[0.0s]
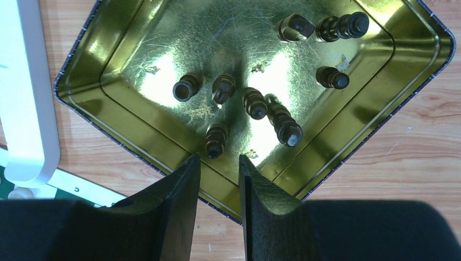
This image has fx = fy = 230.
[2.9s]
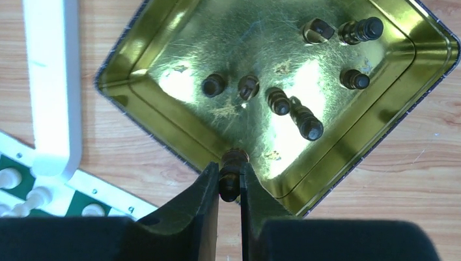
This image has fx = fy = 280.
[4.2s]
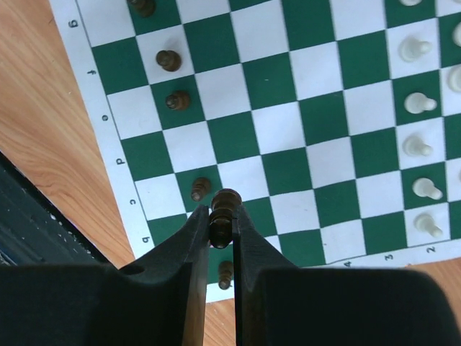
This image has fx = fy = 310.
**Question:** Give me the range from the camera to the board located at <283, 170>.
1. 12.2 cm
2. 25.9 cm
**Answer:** 2

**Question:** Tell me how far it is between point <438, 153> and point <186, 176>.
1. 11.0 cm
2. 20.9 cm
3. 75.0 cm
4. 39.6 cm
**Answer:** 2

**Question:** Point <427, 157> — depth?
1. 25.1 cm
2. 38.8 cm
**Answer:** 1

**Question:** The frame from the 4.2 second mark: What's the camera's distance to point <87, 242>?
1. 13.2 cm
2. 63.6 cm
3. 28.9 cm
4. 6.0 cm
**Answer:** 3

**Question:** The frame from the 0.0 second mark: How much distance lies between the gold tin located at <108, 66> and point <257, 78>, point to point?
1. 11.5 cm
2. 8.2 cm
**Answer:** 1

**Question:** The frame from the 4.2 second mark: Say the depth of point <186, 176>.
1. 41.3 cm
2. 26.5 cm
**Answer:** 2

